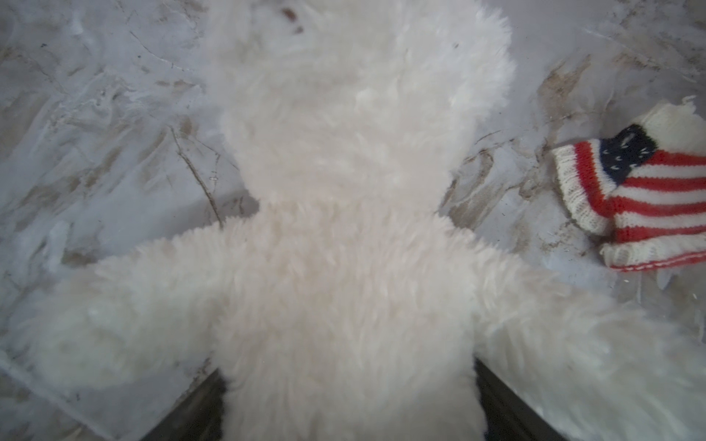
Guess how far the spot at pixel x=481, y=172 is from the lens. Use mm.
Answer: It's roughly 167 millimeters from the lens.
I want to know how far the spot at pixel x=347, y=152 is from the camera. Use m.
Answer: Roughly 0.085 meters from the viewpoint.
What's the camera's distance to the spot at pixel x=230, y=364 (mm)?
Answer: I'd say 73 millimeters.
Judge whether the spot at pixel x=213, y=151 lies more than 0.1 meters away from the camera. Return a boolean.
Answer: true
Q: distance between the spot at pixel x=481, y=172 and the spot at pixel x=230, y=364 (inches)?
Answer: The distance is about 6.8 inches.
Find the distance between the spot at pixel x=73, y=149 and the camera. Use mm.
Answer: I'd estimate 169 millimeters.
